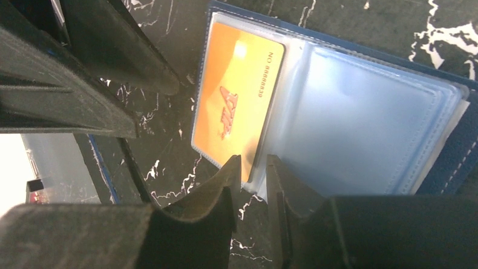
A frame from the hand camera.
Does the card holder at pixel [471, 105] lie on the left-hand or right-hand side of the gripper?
right
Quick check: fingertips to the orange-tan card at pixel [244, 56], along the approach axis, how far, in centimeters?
4.2
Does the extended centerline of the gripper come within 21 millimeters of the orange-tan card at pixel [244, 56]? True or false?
False.
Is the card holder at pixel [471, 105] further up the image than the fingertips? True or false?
True.
